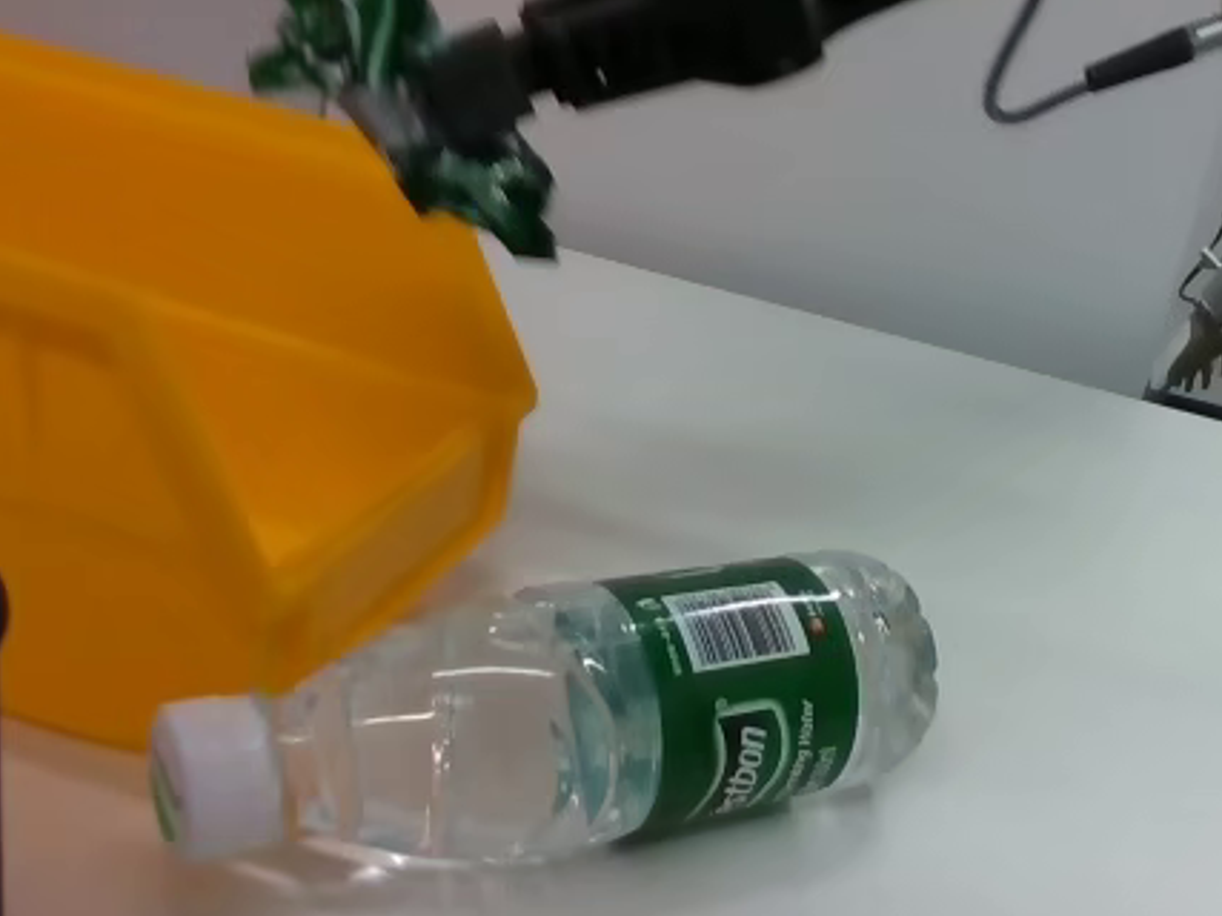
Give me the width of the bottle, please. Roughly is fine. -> about 57 millimetres
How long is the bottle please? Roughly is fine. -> about 180 millimetres
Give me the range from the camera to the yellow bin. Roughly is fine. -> about 491 millimetres
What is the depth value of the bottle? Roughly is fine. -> about 377 millimetres
